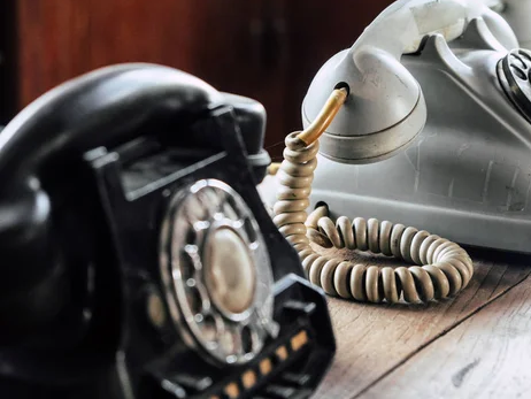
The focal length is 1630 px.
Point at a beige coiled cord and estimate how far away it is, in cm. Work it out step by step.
Pixel: (360, 236)
Edges: (279, 169), (440, 298)
Size in pixels = sqrt((440 - 279)**2 + (298 - 169)**2) = 206 px
Physical size ~ 10.9 cm
Distance from the camera = focal length * physical size / size in pixels = 1630 * 10.9 / 206 = 86.2 cm
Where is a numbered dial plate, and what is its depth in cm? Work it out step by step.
Pixel: (216, 274)
Edges: (198, 182), (237, 361)
Size in pixels = sqrt((237 - 198)**2 + (361 - 182)**2) = 183 px
Physical size ~ 7.8 cm
Distance from the camera = focal length * physical size / size in pixels = 1630 * 7.8 / 183 = 69.5 cm
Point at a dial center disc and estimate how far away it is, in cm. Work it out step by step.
Pixel: (229, 271)
Edges: (220, 228), (237, 313)
Size in pixels = sqrt((237 - 220)**2 + (313 - 228)**2) = 87 px
Physical size ~ 3.7 cm
Distance from the camera = focal length * physical size / size in pixels = 1630 * 3.7 / 87 = 69.3 cm
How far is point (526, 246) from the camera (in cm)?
88.2
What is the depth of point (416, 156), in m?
0.905
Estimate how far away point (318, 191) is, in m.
0.930
